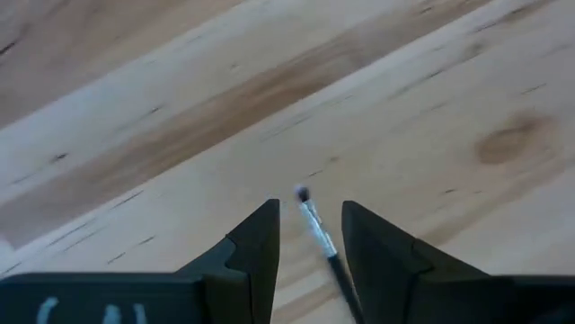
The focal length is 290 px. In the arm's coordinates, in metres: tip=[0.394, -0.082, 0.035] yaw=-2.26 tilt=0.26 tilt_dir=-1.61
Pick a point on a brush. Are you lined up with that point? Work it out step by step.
Brush: at (308, 210)
Spot straight below the gripper: (299, 195)
Error right in the image: about 0.004 m
Error up in the image: about -0.007 m
Image right, in the arm's axes = (cos(yaw), sin(yaw)) = (cos(-2.26), sin(-2.26)) = (-0.636, -0.772)
Image up, in the arm's axes = (-sin(yaw), cos(yaw)) = (0.772, -0.636)
Move = error right * image right + error up * image up = 0.004 * (-0.636, -0.772) + (-0.007) * (0.772, -0.636) = (-0.008, 0.001) m
Target = tip + move = (0.394, -0.082) + (-0.008, 0.001) = (0.386, -0.081) m
Distance to move = sqrt((-0.008)^2 + 0.001^2) = 0.008 m
Lined up (within 0.02 m)? 0.008 < 0.02, so yes
